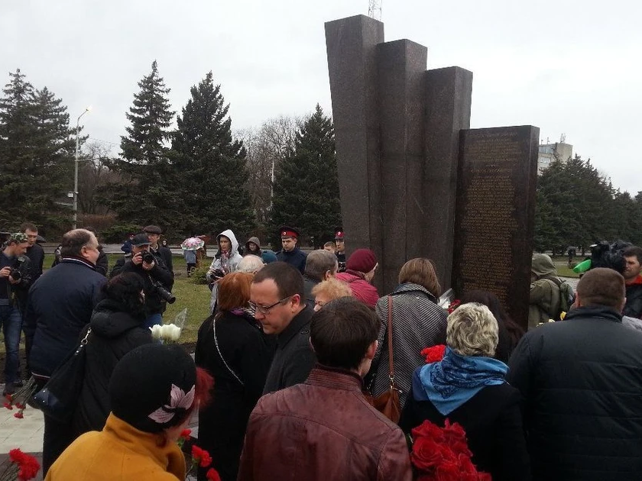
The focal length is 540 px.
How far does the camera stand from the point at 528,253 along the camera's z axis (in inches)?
239

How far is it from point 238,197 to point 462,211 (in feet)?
95.0

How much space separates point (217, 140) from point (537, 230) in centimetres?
2194

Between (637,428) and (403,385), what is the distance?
127cm

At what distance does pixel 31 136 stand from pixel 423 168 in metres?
28.6

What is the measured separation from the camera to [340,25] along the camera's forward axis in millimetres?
6804

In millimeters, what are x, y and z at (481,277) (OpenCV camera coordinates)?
(1960, 453, 6543)

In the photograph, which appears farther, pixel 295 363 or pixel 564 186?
pixel 564 186

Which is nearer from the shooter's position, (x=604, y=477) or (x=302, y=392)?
(x=302, y=392)

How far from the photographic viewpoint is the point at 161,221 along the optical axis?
32.4m

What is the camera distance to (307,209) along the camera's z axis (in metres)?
34.6

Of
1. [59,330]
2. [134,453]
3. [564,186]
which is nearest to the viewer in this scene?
[134,453]

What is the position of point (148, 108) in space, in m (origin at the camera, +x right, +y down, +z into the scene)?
(-10.17, -7.84, 32.23)

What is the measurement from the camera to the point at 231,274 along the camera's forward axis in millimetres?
3504

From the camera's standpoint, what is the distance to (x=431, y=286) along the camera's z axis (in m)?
3.75

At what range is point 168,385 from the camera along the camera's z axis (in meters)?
1.70

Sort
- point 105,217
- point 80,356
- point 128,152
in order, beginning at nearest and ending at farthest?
point 80,356
point 128,152
point 105,217

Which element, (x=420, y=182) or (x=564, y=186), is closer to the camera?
(x=420, y=182)

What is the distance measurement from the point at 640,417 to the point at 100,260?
762 cm

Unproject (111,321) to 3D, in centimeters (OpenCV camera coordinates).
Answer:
(-116, 45, 303)

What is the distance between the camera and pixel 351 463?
1.70 meters

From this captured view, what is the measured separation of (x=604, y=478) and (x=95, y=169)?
63.7 meters

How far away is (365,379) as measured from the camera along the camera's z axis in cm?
347
